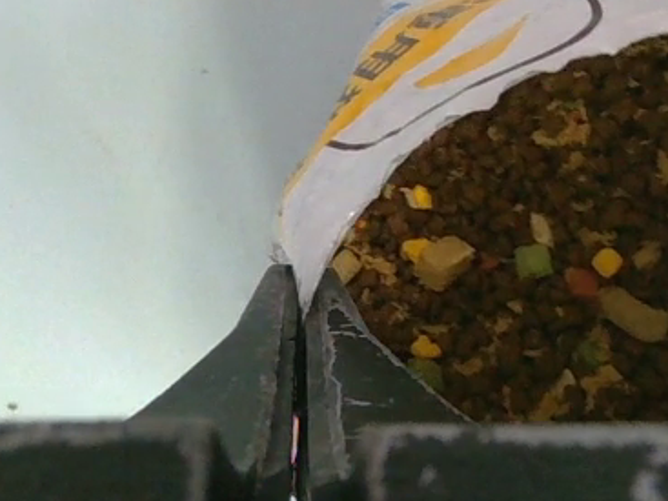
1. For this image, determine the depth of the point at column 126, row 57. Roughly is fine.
45 centimeters.
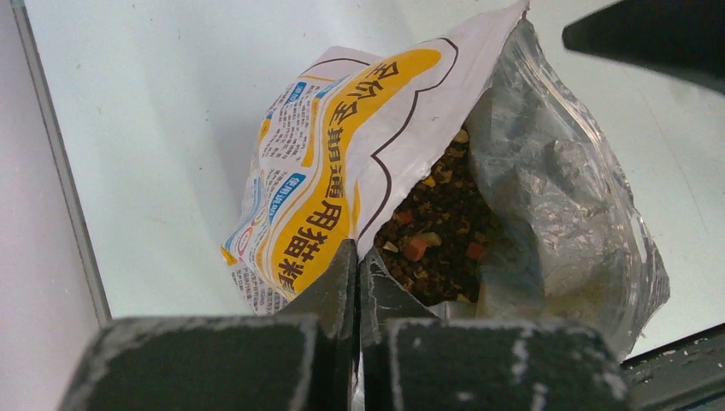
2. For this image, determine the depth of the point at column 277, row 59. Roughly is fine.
44 centimeters.
